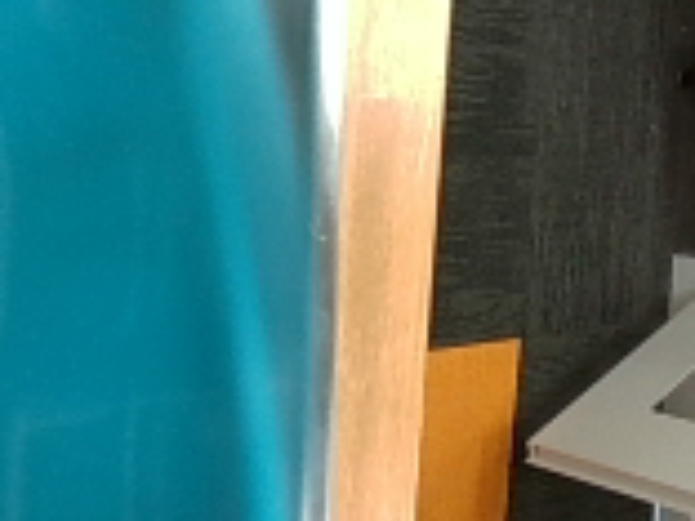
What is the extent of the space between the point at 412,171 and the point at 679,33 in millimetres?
1509

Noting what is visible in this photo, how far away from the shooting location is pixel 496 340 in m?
1.643

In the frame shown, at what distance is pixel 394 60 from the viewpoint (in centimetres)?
38.8

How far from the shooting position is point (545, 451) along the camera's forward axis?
63.84 inches

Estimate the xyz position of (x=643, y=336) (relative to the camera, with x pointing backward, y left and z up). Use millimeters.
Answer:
(-1878, -402, -102)

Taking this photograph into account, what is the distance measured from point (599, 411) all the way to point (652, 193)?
0.339 meters

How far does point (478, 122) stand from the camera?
5.112 ft

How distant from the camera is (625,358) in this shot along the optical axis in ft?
5.762

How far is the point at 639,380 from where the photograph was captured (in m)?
1.717

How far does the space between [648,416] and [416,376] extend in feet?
4.179

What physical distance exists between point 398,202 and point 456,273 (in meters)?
1.179

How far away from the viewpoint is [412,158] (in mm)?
400

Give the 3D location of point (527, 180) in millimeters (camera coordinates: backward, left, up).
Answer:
(-1638, -216, 96)

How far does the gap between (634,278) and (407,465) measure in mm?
1465

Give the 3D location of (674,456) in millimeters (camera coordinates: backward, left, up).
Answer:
(-1557, -365, -217)

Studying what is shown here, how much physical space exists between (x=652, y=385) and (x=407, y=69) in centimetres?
137.3

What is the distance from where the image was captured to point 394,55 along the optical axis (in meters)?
0.388

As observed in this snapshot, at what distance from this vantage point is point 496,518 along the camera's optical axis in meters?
1.698
